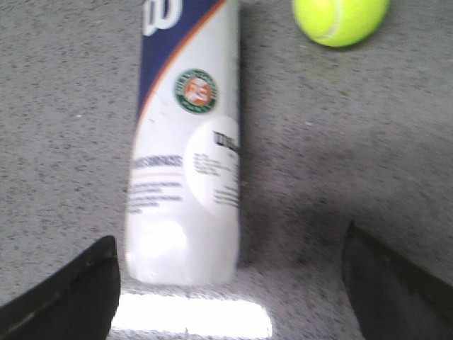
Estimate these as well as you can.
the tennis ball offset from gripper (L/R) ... Right 7.2 centimeters.
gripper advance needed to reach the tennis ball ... 16.5 centimeters.
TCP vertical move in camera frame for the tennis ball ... Up.
